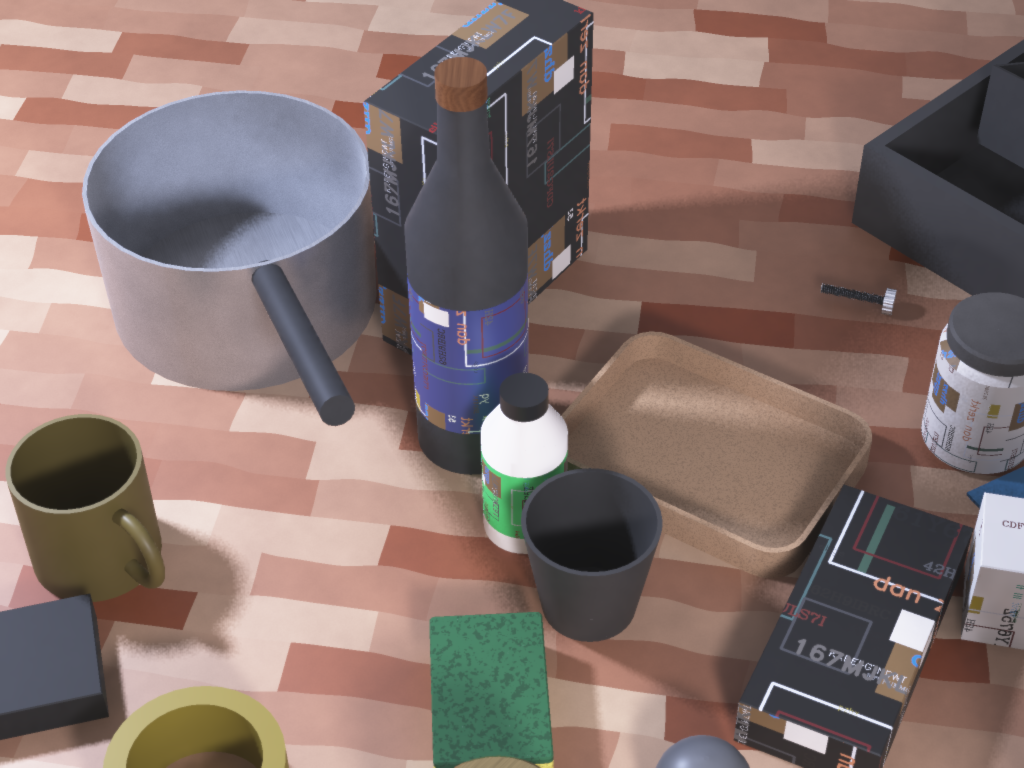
depth reading for the tray @ [719, 449] - 1.25 m
the point at [797, 560] z distance from camera - 1.17 m
farther item, the bolt @ [863, 296] vs the cup @ [590, 540] - The bolt
which farther the point at [510, 758] vs the point at [554, 402] - The point at [554, 402]
distance from camera to the box @ [853, 635] - 1.09 m
the point at [474, 38] range from camera - 1.22 m
depth to the point at [464, 291] - 1.12 m
